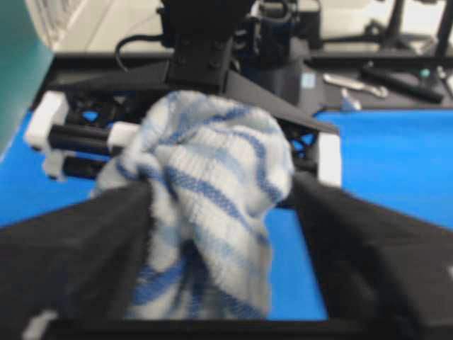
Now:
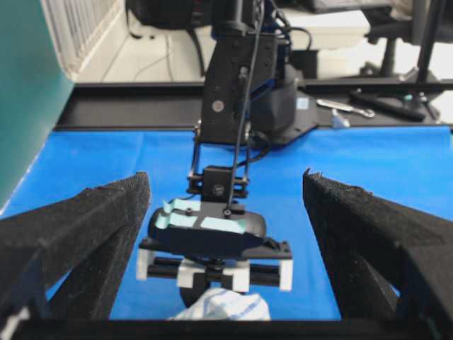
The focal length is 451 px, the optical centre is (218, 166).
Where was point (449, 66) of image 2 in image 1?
out of view
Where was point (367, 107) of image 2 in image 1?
[380, 84]
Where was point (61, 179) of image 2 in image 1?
[37, 171]
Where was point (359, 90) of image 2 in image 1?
[371, 63]
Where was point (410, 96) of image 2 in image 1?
[427, 72]
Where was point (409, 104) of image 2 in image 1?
[426, 81]
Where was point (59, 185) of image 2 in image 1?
[34, 179]
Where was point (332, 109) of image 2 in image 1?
[341, 88]
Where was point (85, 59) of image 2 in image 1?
[74, 13]
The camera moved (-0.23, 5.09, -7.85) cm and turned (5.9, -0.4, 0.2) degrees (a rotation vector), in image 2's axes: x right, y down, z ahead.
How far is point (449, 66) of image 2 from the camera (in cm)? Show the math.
Match in image 1: out of view, so can't triangulate
Depth ≈ 207.7 cm
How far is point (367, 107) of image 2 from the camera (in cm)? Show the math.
Match in image 1: (380, 84)
Lens distortion: small
With the camera's turn undone = (380, 84) rotated by (-5.9, 0.4, -0.2) degrees = (381, 131)
Shift in y = 131 − 107 = 24 px
Pixels from centre = 131 − 166 = -35 px
Depth = (focal length × move down − pixels from centre × move ahead) ÷ shift = (451 × 5.09 − (-35) × (-7.85)) ÷ 24 = (2295.59 − 274.75) ÷ 24 = 2020.84 ÷ 24 = 84.2 cm
